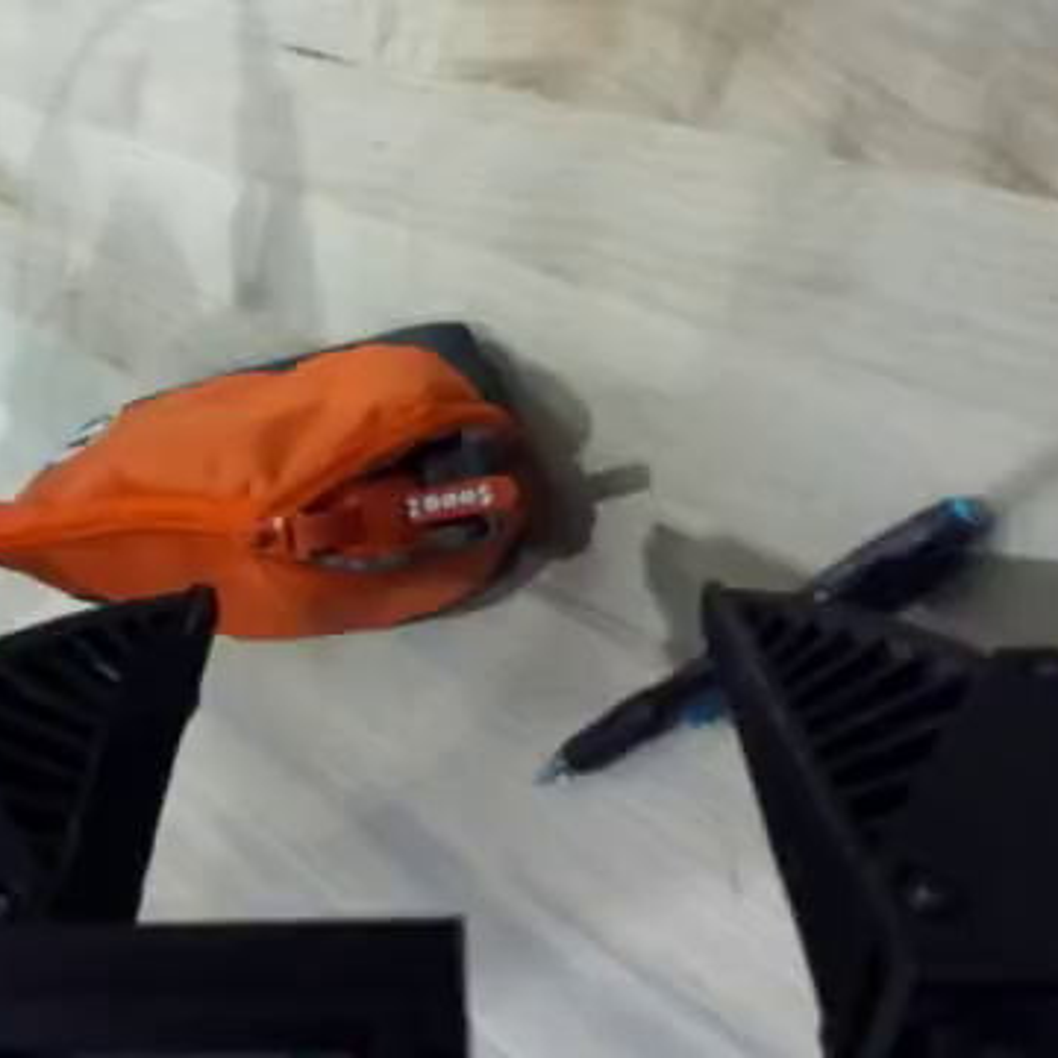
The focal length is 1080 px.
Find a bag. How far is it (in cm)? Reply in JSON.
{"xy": [304, 483], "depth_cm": 26.4}
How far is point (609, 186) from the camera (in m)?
0.29
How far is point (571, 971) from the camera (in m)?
0.32
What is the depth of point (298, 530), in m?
0.26
